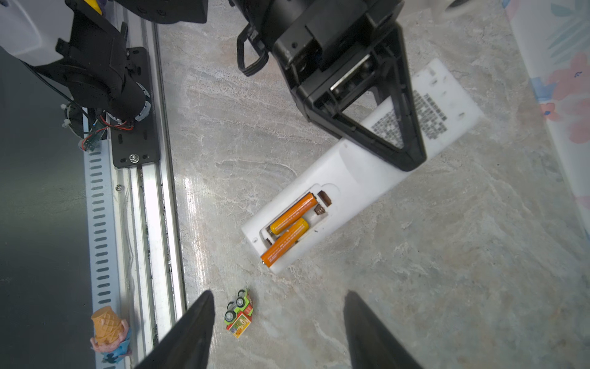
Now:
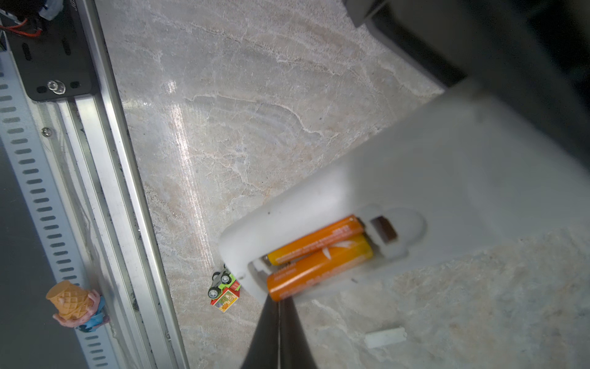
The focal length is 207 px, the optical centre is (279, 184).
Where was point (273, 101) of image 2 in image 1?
[276, 162]
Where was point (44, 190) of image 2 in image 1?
[105, 231]
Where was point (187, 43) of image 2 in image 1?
[220, 130]
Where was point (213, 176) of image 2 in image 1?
[232, 216]
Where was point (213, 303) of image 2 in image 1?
[228, 328]
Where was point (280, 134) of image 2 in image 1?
[282, 184]
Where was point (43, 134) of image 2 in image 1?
[116, 189]
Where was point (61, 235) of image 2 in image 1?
[108, 269]
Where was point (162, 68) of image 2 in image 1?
[203, 144]
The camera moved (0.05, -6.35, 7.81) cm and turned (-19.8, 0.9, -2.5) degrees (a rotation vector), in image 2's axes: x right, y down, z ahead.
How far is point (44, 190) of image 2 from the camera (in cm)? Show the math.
In image 1: (105, 231)
Lens distortion: small
With the camera's turn undone = (105, 231) rotated by (19.8, -0.9, 2.5) degrees = (101, 151)
Disparity in x = 101 − 44 = 57 px
Pixels from centre = 101 − 279 = -178 px
Depth = (focal length × move right − pixels from centre × move ahead) ÷ disparity = (207 × 0.05 − (-178) × 7.81) ÷ 57 = (10.35 − (-1390.18)) ÷ 57 = 1400.53 ÷ 57 = 24.6 cm
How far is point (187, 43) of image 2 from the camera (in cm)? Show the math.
In image 1: (220, 130)
Lens distortion: small, but non-square pixels can throw off triangulation
Estimated depth ≈ 23.2 cm
